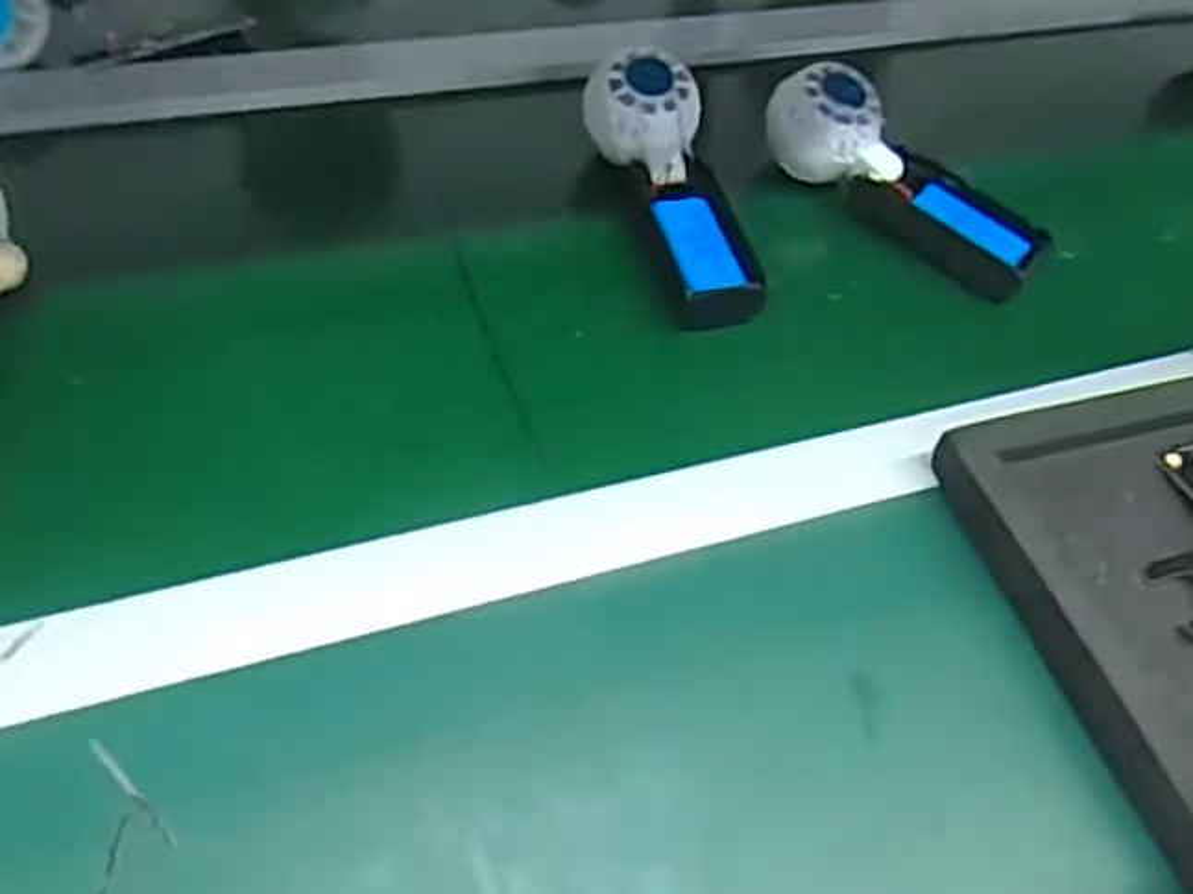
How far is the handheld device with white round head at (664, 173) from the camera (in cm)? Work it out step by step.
Edge pixels: (624, 53), (719, 328)
Actual size: about 15.4 cm
Apparent size = sqrt((719 - 624)^2 + (328 - 53)^2) = 291 px
Focal length: about 1050 px
Depth = focal length * actual size / apparent size = 1050 * 15.4 / 291 = 55.6 cm
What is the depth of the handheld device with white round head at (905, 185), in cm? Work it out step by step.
Edge pixels: (777, 85), (1017, 291)
Actual size: about 17.8 cm
Apparent size = sqrt((1017 - 777)^2 + (291 - 85)^2) = 316 px
Depth = focal length * actual size / apparent size = 1050 * 17.8 / 316 = 59.1 cm
